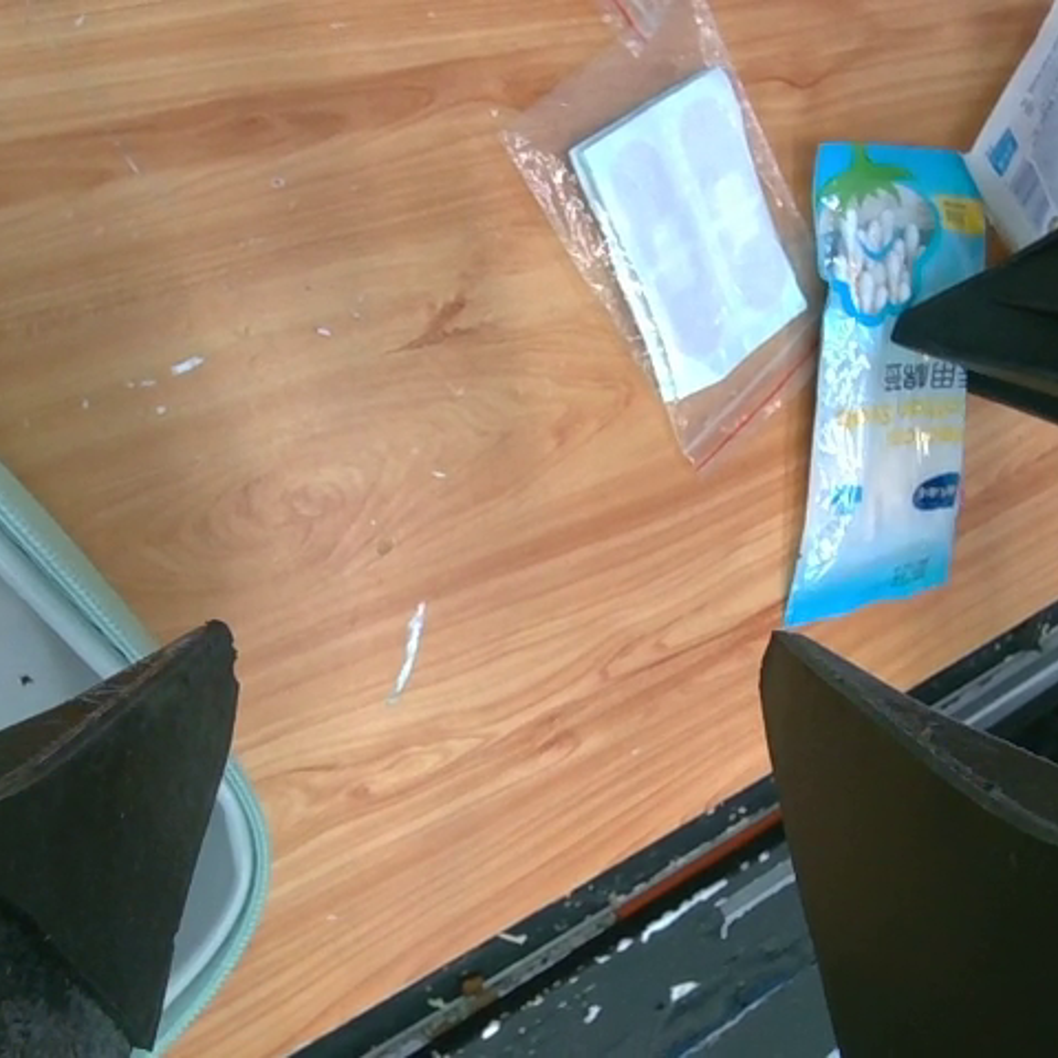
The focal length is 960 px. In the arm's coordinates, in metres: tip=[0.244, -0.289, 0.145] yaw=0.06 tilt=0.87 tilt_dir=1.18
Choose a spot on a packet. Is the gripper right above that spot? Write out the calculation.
Packet: pixel (900, 230)
Going straight down, the gripper lands at: (275, 539)
Offset right in the picture: about 0.225 m
Offset up in the picture: about 0.104 m
Picture right, in the arm's axes = (cos(yaw), sin(yaw)) = (cos(0.06), sin(0.06)) = (0.998, 0.060)
Picture up, in the arm's axes = (-sin(yaw), cos(yaw)) = (-0.060, 0.998)
Move = offset right * picture right + offset up * picture up = 0.225 * (0.998, 0.060) + 0.104 * (-0.060, 0.998) = (0.218, 0.117) m
Goal = tip + move = (0.244, -0.289) + (0.218, 0.117) = (0.462, -0.172) m
Distance to move = sqrt(0.218^2 + 0.117^2) = 0.247 m
Lined up (within 0.02 m)? 0.247 >= 0.02, so no
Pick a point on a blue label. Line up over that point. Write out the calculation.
Blue label: pixel (933, 497)
Going straight down, the gripper lands at: (275, 539)
Offset right in the picture: about 0.264 m
Offset up in the picture: about 0.004 m
Picture right, in the arm's axes = (cos(yaw), sin(yaw)) = (cos(0.06), sin(0.06)) = (0.998, 0.060)
Picture up, in the arm's axes = (-sin(yaw), cos(yaw)) = (-0.060, 0.998)
Move = offset right * picture right + offset up * picture up = 0.264 * (0.998, 0.060) + 0.004 * (-0.060, 0.998) = (0.263, 0.020) m
Goal = tip + move = (0.244, -0.289) + (0.263, 0.020) = (0.507, -0.269) m
Distance to move = sqrt(0.263^2 + 0.020^2) = 0.264 m
Lined up already (within 0.02 m)? 0.264 >= 0.02, so no
